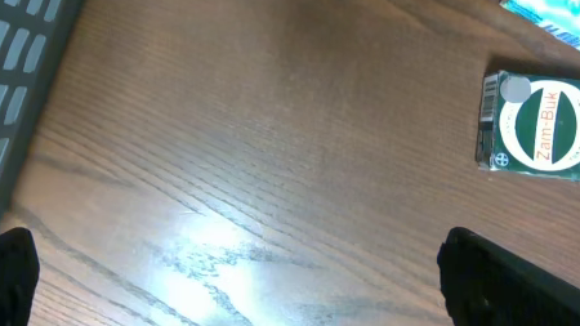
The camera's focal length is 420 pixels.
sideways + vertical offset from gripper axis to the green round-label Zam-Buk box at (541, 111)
Move 7.5 inches to the right and 1.7 inches down.
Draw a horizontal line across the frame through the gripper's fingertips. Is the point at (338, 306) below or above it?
The point at (338, 306) appears below the gripper's fingertips in the frame.
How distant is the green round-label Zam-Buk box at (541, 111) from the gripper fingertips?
Close to 9.9 inches.
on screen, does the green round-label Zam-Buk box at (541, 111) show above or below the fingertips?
In the camera image, the green round-label Zam-Buk box at (541, 111) is above the fingertips.
